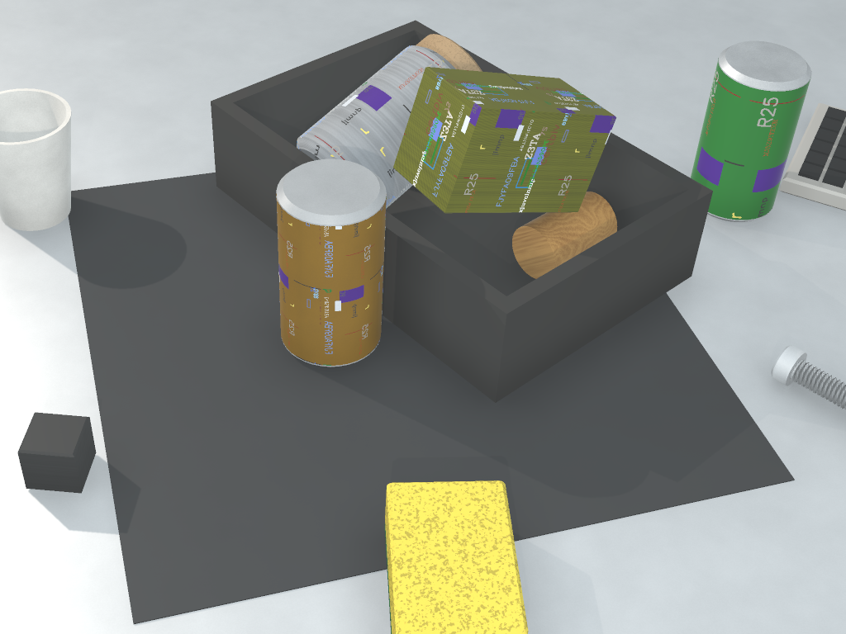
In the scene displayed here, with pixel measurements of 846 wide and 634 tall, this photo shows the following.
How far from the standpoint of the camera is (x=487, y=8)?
1187 mm

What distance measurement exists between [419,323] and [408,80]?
0.569 ft

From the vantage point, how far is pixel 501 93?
31.63 inches

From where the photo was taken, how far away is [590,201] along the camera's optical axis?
2.897 feet

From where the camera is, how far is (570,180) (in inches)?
33.42

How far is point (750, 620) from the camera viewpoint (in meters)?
0.68

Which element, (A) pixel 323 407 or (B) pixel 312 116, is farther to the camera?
(B) pixel 312 116

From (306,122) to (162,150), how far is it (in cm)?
11.8

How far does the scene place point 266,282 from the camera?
2.841 ft

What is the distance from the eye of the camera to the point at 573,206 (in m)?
0.87

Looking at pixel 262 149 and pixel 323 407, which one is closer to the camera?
pixel 323 407

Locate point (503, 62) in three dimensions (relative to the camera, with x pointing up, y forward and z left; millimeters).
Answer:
(227, 1112, -72)

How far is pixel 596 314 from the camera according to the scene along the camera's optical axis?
82.1cm

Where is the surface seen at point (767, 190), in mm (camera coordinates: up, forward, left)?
(95, 930, -257)

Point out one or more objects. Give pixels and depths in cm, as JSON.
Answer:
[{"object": "cylinder", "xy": [563, 235], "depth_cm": 85.8}, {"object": "box", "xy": [501, 142], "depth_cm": 79.1}]

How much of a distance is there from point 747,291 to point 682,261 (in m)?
0.06

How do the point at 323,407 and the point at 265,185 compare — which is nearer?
the point at 323,407

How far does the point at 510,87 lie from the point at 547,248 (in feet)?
0.37
